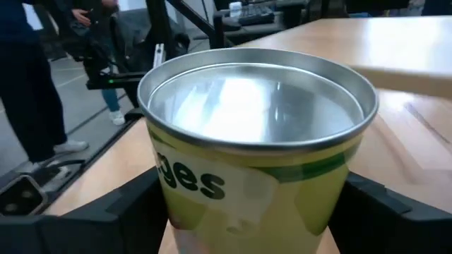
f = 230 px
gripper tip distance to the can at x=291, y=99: 4 centimeters.
